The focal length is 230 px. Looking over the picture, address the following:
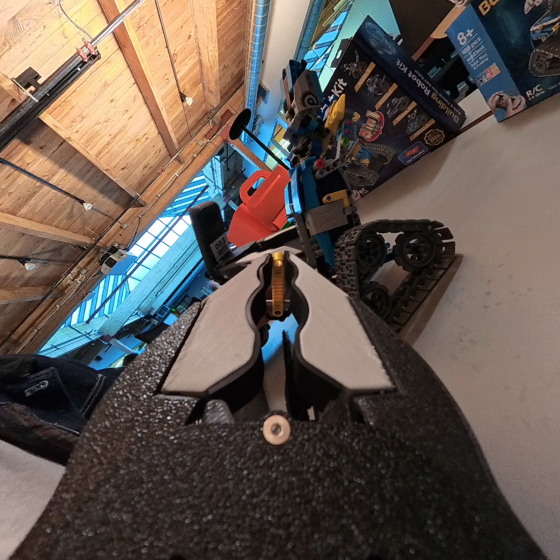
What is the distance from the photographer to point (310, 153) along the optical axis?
203 millimetres

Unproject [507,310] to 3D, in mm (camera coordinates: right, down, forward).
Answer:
(135, 18, 140)

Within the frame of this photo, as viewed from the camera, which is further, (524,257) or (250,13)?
(250,13)

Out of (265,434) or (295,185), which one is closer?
(265,434)

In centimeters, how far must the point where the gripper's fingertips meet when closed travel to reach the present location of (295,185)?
8.0

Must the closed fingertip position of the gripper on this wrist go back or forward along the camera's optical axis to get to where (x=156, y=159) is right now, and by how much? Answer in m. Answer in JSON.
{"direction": "forward", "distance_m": 4.597}

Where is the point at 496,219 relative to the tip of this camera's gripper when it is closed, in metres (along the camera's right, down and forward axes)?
(0.180, -0.035, 0.043)

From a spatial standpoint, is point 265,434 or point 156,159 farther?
point 156,159

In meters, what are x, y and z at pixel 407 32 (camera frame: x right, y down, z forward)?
(0.181, -0.351, 0.334)

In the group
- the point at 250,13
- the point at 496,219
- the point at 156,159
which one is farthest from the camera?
the point at 156,159

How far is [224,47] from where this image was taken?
13.647ft

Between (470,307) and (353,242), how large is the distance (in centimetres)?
9.0

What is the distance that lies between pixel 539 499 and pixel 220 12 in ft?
18.122

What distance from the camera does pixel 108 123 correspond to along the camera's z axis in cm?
329.4

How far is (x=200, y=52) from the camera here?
12.424 feet

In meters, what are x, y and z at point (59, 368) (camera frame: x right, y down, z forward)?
(-0.321, 0.129, 0.341)

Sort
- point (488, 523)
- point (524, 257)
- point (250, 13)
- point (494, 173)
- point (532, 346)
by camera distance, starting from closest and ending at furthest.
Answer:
point (488, 523) < point (532, 346) < point (524, 257) < point (494, 173) < point (250, 13)

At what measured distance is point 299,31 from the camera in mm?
3802

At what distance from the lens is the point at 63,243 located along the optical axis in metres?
4.157

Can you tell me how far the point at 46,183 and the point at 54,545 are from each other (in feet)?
14.662

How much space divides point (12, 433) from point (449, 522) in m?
0.405

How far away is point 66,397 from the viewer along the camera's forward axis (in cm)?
31.9

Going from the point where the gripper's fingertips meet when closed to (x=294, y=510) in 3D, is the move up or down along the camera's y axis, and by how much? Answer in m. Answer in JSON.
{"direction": "down", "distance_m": 0.055}

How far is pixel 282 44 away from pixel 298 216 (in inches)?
222.53

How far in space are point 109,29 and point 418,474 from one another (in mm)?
3428

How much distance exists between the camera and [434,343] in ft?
0.540

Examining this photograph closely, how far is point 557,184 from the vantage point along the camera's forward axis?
0.170 meters
